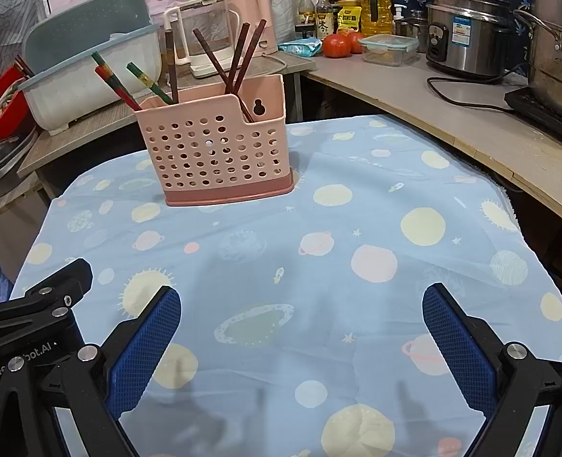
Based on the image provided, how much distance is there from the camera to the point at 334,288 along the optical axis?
0.278 m

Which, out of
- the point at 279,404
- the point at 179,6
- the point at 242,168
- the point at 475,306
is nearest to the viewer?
the point at 279,404

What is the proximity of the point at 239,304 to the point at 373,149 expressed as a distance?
12.67 inches

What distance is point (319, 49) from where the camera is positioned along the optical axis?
82.5 cm

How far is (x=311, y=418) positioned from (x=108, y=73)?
395 mm

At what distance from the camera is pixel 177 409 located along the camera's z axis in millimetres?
206

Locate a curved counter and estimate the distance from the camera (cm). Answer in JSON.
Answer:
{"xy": [517, 152], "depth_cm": 35.4}

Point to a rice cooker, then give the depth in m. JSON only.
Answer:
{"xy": [464, 26], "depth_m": 0.503}

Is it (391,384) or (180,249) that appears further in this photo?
(180,249)

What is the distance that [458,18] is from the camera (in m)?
0.498

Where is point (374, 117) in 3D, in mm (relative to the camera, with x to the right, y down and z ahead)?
(188, -224, 555)

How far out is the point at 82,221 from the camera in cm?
40.9

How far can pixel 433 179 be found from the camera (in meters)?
0.372

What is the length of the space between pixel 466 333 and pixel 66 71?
814 millimetres

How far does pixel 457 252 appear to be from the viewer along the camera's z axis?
28.0 cm

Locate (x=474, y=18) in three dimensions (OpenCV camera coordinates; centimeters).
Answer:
(46.0, -49.9, 47.0)

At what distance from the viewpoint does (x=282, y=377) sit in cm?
22.2

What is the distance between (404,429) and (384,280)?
0.145 metres

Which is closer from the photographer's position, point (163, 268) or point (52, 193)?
point (163, 268)
